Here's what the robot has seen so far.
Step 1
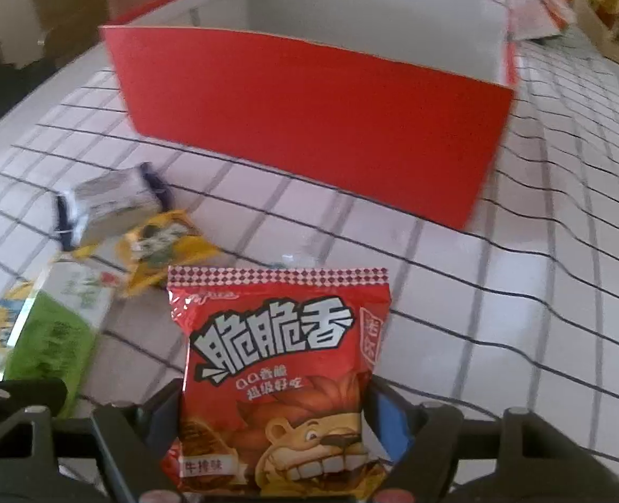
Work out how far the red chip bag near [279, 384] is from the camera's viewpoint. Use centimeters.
12.2 centimeters
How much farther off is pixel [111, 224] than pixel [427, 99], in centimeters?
4.3 centimeters
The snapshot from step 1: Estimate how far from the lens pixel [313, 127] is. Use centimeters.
22.9 centimeters
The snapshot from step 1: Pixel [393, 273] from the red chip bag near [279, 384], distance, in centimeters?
11.9 centimeters
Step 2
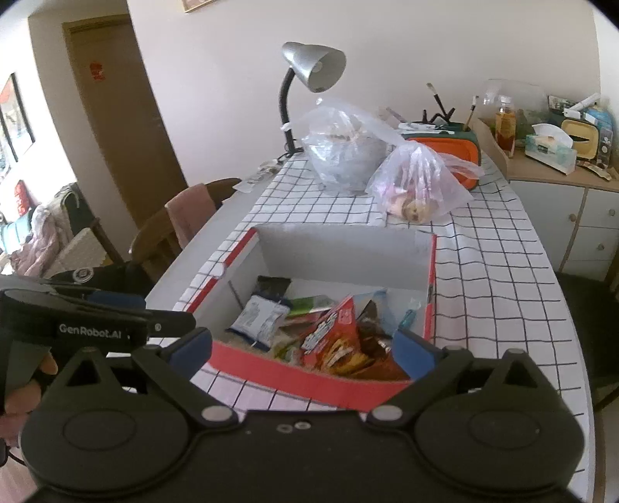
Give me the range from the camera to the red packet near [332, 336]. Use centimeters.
31.8 centimeters
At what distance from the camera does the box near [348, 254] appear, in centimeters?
41.8 centimeters
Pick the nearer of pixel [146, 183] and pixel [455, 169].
pixel [455, 169]
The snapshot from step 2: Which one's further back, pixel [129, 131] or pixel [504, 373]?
pixel [129, 131]
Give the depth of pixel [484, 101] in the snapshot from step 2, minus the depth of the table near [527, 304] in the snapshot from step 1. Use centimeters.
43.8 centimeters
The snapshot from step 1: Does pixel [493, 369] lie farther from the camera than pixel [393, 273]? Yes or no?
no
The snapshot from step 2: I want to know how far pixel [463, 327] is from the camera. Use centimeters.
34.1 centimeters
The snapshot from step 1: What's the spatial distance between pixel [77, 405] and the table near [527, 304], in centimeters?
25.8 centimeters
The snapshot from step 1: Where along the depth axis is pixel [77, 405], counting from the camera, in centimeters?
16.7 centimeters
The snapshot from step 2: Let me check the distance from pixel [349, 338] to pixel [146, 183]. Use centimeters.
233.7 centimeters
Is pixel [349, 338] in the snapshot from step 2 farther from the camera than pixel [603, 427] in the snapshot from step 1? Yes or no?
yes
